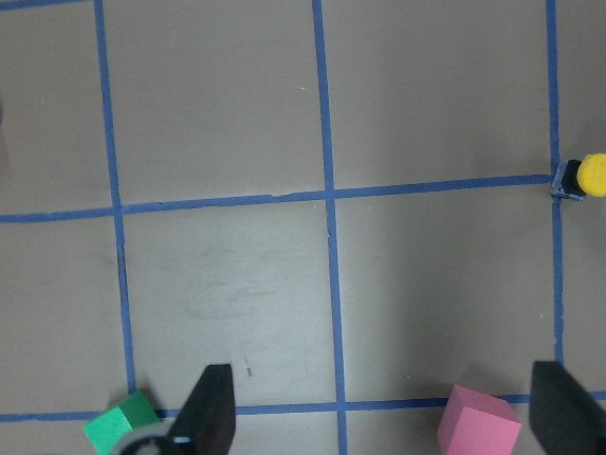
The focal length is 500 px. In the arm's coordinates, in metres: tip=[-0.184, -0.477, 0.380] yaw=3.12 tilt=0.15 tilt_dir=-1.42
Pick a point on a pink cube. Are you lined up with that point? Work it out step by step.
Pink cube: pixel (479, 428)
Going straight down, the gripper lands at: (374, 266)
Gap right in the image ≈ 0.100 m
Gap up in the image ≈ -0.154 m
Image right, in the arm's axes = (cos(yaw), sin(yaw)) = (cos(3.12), sin(3.12)) = (-1.000, 0.022)
Image up, in the arm's axes = (-sin(yaw), cos(yaw)) = (-0.022, -1.000)
Move = gap right × image right + gap up × image up = 0.100 × (-1.000, 0.022) + (-0.154) × (-0.022, -1.000) = (-0.097, 0.156) m
Goal = tip + move = (-0.184, -0.477) + (-0.097, 0.156) = (-0.281, -0.321) m
Length of the move = √((-0.097)² + 0.156²) = 0.184 m
Lined up (within 0.02 m)? 0.184 ≥ 0.02, so no
